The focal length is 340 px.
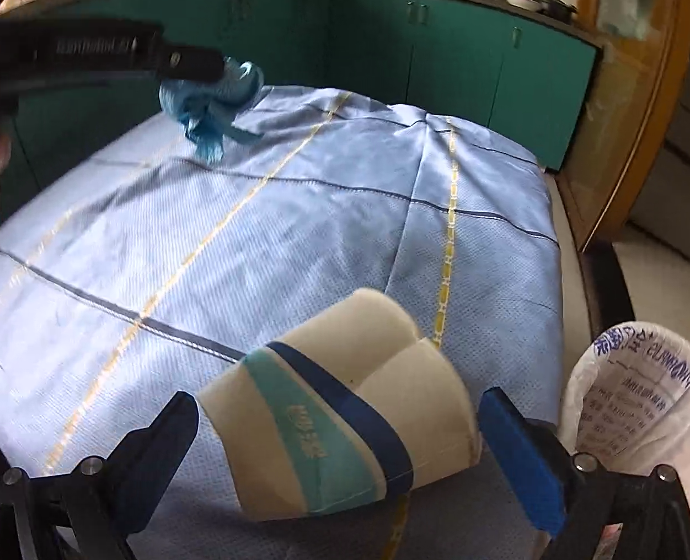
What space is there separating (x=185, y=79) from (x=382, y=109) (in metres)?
0.370

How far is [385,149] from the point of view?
0.335 m

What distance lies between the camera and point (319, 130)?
36.2cm

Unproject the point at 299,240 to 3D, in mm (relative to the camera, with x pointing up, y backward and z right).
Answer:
(27, -226, -30)

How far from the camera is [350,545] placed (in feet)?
0.339

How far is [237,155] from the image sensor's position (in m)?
0.312

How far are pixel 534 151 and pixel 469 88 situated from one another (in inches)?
17.91

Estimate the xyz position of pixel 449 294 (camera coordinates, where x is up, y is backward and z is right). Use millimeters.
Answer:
(-8, -201, 64)

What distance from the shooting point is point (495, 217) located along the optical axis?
0.849 feet

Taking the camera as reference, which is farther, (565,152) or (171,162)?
(565,152)

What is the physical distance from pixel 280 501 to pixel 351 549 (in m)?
0.039

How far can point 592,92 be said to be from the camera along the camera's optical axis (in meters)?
1.082

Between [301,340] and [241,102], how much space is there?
0.429 ft

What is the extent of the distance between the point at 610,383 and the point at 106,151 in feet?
2.078

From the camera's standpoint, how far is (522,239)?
9.60 inches

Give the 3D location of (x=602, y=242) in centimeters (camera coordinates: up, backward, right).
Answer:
(16.6, -108.7, 104.6)

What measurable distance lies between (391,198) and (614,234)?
1.344 meters

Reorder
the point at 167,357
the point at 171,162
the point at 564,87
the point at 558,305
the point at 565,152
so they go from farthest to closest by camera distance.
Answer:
the point at 565,152 → the point at 564,87 → the point at 171,162 → the point at 558,305 → the point at 167,357

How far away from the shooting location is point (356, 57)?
56.36 inches

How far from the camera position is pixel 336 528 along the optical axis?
10.8 cm

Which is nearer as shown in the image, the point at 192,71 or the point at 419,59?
the point at 192,71

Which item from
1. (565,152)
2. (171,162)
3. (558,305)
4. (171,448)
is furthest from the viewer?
(565,152)

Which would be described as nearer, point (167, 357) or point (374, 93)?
point (167, 357)
